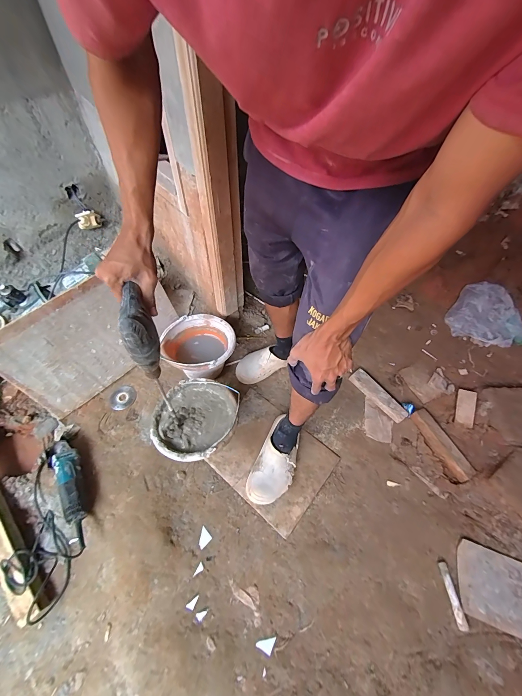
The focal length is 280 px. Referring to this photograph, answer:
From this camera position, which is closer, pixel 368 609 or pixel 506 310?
pixel 368 609

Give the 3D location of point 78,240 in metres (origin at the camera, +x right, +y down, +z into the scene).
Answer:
(-0.853, -0.506, 1.327)

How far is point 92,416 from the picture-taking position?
0.969m

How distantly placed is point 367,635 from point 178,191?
129.4 centimetres

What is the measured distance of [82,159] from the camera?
119.6 centimetres

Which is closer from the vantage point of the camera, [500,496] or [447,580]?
[447,580]

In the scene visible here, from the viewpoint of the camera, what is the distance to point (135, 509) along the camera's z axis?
798 millimetres

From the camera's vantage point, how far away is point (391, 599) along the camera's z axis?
73.9 centimetres

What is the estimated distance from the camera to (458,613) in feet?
2.346

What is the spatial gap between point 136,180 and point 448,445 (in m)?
1.142

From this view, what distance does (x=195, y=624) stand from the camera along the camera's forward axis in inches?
26.93

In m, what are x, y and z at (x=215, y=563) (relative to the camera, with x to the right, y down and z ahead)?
(-0.123, 0.584, 0.767)

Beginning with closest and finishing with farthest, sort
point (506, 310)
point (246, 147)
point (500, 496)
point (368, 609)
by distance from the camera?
point (246, 147), point (368, 609), point (500, 496), point (506, 310)

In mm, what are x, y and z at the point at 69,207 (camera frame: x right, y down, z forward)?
(-865, -635, 1276)

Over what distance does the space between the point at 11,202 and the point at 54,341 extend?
72.5 centimetres

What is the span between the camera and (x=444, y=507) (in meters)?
0.870

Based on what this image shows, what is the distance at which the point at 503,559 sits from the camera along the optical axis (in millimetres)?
797

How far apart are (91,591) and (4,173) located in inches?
56.44

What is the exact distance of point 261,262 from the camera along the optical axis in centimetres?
69.4

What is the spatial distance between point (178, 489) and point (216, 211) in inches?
32.71

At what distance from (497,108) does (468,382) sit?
46.44 inches

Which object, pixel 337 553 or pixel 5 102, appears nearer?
pixel 337 553

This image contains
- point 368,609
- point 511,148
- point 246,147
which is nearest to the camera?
point 511,148
